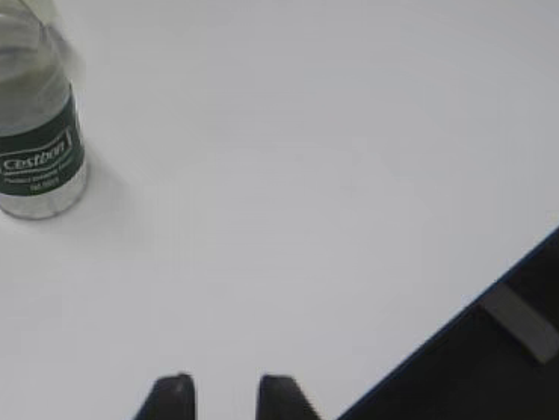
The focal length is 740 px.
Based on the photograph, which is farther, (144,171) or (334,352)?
(144,171)

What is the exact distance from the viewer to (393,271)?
1.403 feet

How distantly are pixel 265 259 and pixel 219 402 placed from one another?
9.0 cm

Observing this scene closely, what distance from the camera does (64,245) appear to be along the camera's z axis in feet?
1.386

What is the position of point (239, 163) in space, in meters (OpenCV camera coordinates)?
(-0.025, -0.029, 0.465)

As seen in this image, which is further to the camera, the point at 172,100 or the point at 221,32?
the point at 221,32

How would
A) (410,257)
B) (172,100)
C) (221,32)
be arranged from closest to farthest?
(410,257) < (172,100) < (221,32)

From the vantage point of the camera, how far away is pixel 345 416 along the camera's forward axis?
37.9cm

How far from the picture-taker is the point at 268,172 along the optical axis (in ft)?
1.519

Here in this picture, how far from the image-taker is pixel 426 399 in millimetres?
1105

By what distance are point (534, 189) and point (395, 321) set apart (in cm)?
12.9

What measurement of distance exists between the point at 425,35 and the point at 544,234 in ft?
0.568

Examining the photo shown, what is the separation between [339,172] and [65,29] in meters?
0.225

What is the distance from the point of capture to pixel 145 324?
397mm

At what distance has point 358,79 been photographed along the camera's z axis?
51.3cm

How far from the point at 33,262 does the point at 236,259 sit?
0.116m

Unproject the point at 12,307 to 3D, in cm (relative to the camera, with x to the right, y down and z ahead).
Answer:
(-14.7, 5.4, 39.7)

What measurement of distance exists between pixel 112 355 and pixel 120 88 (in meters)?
0.195

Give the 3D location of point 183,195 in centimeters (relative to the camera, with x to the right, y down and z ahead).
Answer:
(-5.8, -0.9, 44.8)

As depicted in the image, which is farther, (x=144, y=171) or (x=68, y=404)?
(x=144, y=171)

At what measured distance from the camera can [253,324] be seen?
1.319 ft

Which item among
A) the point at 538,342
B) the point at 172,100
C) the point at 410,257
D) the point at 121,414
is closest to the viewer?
the point at 121,414

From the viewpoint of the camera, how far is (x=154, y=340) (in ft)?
1.286
